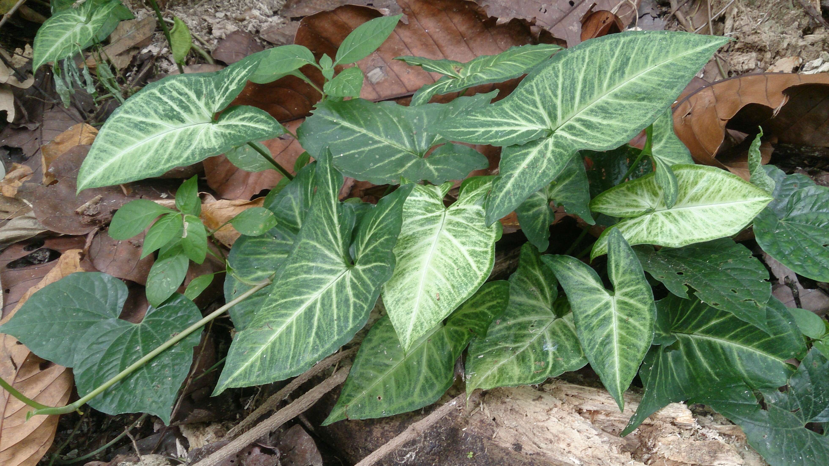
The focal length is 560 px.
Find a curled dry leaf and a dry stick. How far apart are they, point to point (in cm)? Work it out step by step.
Curled dry leaf: pixel (65, 145), depth ~ 40.9 cm
Dry stick: pixel (285, 392), depth ~ 33.8 cm
Difference in the image plane ~ 23.9 cm
Depth difference = 40.9 - 33.8 = 7.1 cm
Total distance = sqrt(difference in the image plane**2 + depth difference**2) = sqrt(23.9**2 + 7.1**2) = 24.9 cm
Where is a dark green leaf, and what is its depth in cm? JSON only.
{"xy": [714, 357], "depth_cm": 31.1}
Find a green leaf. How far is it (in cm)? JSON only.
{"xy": [579, 105], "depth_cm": 27.0}
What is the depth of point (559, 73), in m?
0.271
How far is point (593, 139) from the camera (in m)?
0.257
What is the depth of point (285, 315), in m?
0.269
